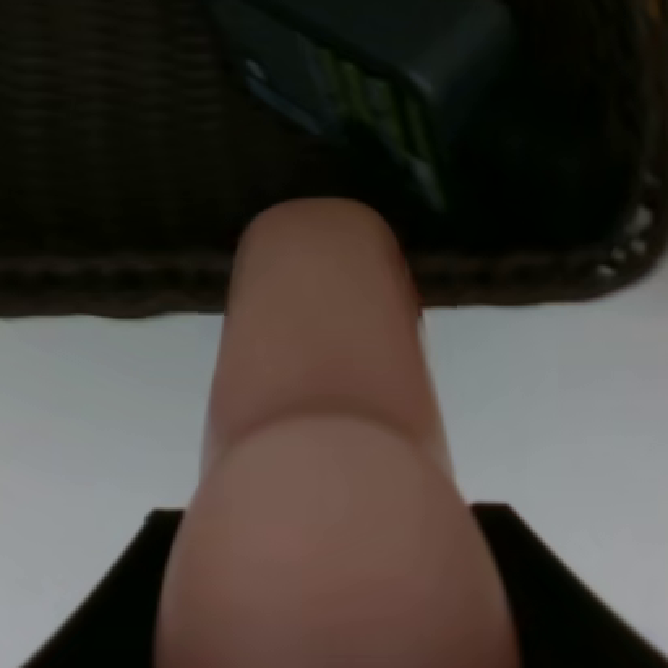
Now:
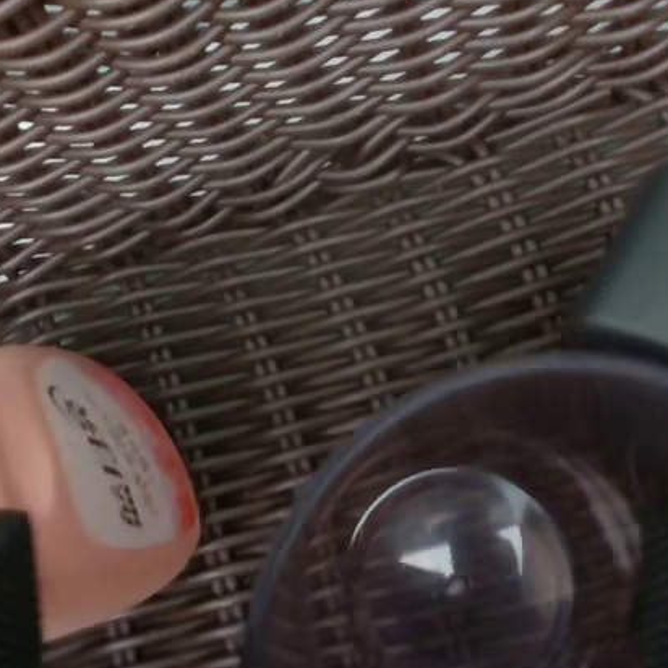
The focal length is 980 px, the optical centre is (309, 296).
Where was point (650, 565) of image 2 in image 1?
on the gripper
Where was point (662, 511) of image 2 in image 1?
on the gripper
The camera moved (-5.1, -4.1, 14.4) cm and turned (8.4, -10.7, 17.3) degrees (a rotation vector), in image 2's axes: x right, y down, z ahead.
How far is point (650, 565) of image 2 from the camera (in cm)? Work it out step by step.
Match in image 1: it moves with the camera, so can't triangulate
Depth ~ 11.9 cm
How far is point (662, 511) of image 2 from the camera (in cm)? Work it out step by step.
Match in image 1: it moves with the camera, so can't triangulate
Depth ~ 11.6 cm
